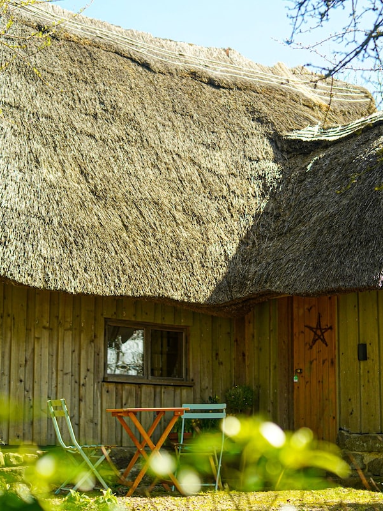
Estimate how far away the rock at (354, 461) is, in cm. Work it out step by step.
Edge pixels: (342, 458), (365, 458)
Physical span ≈ 24.5 cm
Apparent span = 365 - 342 = 23 px
Focal length ≈ 740 px
Distance from the camera = focal length * physical span / apparent span = 740 * 24.5 / 23 = 788.3 cm
